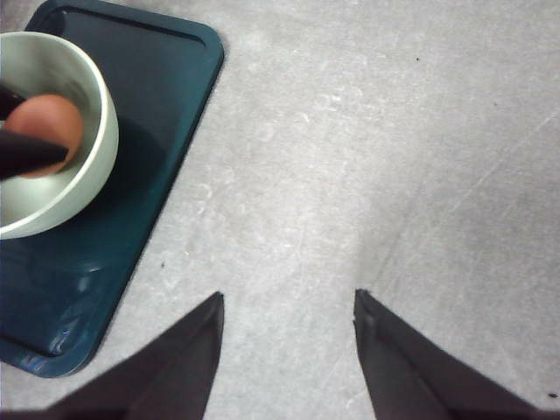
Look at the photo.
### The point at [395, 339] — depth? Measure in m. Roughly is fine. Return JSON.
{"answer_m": 0.09}

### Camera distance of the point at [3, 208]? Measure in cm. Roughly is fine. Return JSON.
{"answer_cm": 26}

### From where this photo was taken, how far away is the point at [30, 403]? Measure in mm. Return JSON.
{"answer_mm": 241}

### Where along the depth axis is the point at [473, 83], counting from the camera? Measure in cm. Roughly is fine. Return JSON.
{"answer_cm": 29}

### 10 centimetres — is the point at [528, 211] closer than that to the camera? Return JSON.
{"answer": false}

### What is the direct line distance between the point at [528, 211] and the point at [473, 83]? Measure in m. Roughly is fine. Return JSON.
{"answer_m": 0.10}

